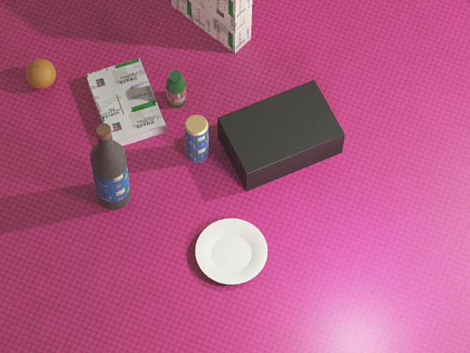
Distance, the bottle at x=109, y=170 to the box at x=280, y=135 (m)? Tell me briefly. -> Best guess: 0.41 m.
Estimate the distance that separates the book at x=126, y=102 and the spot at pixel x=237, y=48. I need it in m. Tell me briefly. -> roughly 0.30 m
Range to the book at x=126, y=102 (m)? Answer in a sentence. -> Its depth is about 3.22 m.
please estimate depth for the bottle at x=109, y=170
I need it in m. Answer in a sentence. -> That's 2.97 m.
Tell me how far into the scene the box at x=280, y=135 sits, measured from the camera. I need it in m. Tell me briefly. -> Close to 3.12 m.
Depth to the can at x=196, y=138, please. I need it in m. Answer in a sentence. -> The camera is 3.08 m from the can at x=196, y=138.
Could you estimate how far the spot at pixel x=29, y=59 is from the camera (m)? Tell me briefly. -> About 3.31 m from the camera.
